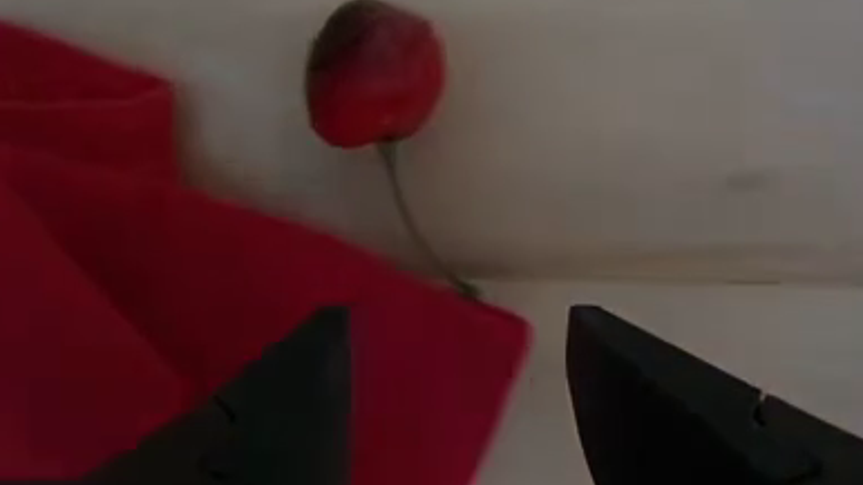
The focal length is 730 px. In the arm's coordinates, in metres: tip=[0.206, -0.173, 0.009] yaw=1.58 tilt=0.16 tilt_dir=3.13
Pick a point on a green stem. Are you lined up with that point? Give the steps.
Green stem: at (454, 278)
Spot straight below the gripper: (446, 292)
Offset right in the picture ≈ 0.002 m
Offset up in the picture ≈ 0.002 m
Picture right, in the arm's axes = (cos(yaw), sin(yaw)) = (cos(1.58), sin(1.58)) = (-0.009, 1.000)
Picture up, in the arm's axes = (-sin(yaw), cos(yaw)) = (-1.000, -0.009)
Move = offset right * picture right + offset up * picture up = 0.002 * (-0.009, 1.000) + 0.002 * (-1.000, -0.009) = (-0.002, 0.002) m
Goal = tip + move = (0.206, -0.173) + (-0.002, 0.002) = (0.204, -0.171) m
Distance to move = sqrt((-0.002)^2 + 0.002^2) = 0.003 m
Lined up (within 0.02 m)? 0.003 < 0.02, so yes
